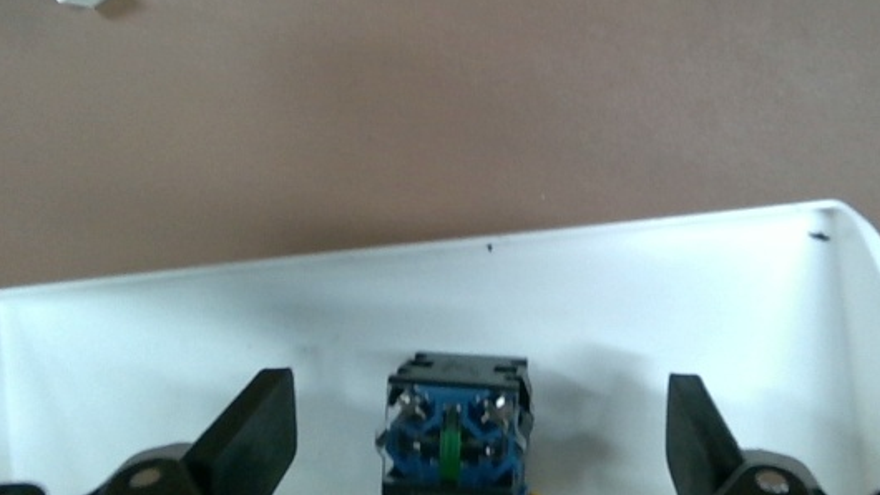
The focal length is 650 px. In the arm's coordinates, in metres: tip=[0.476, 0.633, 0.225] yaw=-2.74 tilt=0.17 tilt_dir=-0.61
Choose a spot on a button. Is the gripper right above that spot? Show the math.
Button: at (455, 449)
Spot straight below the gripper: (489, 379)
Gap right in the image ~ -0.008 m
Gap up in the image ~ -0.015 m
Image right, in the arm's axes = (cos(yaw), sin(yaw)) = (cos(-2.74), sin(-2.74)) = (-0.920, -0.391)
Image up, in the arm's axes = (-sin(yaw), cos(yaw)) = (0.391, -0.920)
Move = gap right * image right + gap up * image up = -0.008 * (-0.920, -0.391) + (-0.015) * (0.391, -0.920) = (0.001, 0.017) m
Target = tip + move = (0.476, 0.633) + (0.001, 0.017) = (0.477, 0.650) m
Length of the move = sqrt(0.001**2 + 0.017**2) = 0.017 m
Lined up (within 0.02 m)? 0.017 < 0.02, so yes
